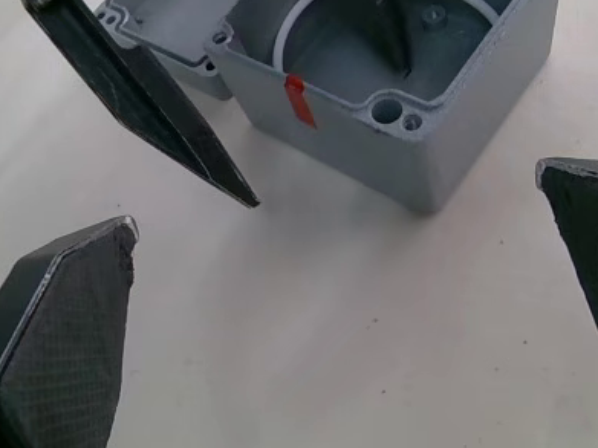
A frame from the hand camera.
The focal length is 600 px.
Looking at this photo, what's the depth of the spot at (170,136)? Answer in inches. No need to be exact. 6 inches.
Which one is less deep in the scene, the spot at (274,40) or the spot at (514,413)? The spot at (514,413).
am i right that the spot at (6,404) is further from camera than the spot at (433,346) Nope.
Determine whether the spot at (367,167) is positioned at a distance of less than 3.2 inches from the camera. Nope.
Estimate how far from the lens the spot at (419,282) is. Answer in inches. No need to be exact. 7 inches.
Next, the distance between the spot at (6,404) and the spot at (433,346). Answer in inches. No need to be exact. 5 inches.
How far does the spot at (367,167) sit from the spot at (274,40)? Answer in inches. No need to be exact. 2 inches.
